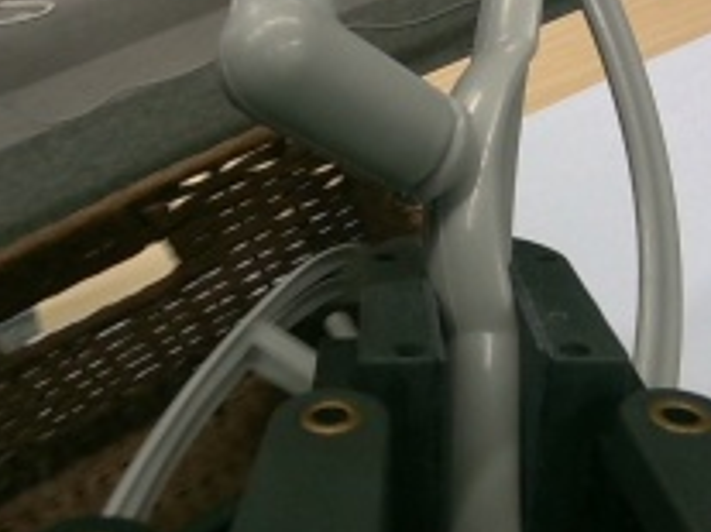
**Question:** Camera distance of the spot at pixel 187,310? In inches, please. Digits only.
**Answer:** 13.7

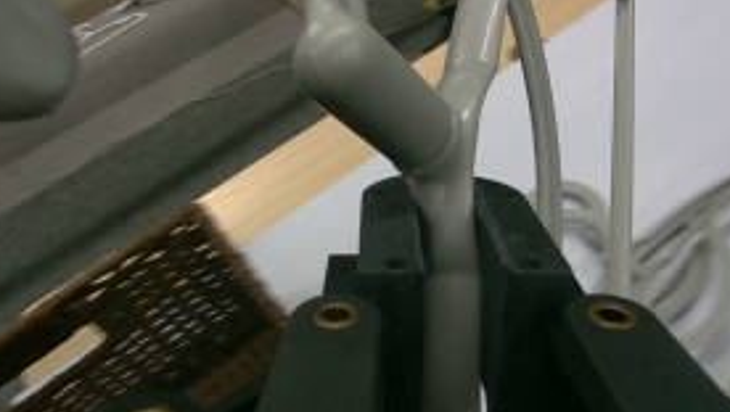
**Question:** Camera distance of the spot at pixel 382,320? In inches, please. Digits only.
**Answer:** 2.9

